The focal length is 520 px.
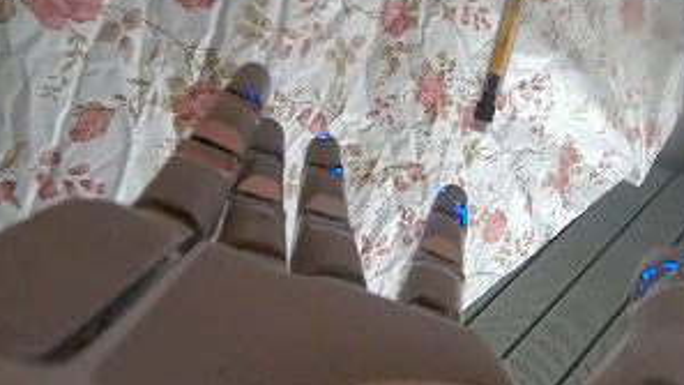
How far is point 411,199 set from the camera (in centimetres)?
79.2

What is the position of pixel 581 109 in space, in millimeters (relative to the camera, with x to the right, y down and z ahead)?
(469, -150, 952)

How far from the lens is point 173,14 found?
1.877 feet

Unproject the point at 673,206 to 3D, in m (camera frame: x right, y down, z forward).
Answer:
(1.358, 0.051, 1.979)

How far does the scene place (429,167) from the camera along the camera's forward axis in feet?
2.59

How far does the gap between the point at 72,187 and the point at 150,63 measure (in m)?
0.14

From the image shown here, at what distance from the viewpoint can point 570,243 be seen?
201.2 centimetres

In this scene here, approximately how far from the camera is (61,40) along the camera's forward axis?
52.5 centimetres

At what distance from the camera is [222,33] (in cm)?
59.7

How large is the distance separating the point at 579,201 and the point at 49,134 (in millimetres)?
946

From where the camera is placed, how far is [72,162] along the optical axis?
0.56 meters

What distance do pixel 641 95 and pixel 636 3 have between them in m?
0.19

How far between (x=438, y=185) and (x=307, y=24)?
12.56 inches

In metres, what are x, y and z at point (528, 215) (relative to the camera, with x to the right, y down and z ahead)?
(0.365, 0.040, 0.970)

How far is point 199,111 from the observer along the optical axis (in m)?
0.62

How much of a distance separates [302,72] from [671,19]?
0.90 meters

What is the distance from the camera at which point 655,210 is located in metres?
1.99

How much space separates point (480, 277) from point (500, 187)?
16.6 centimetres
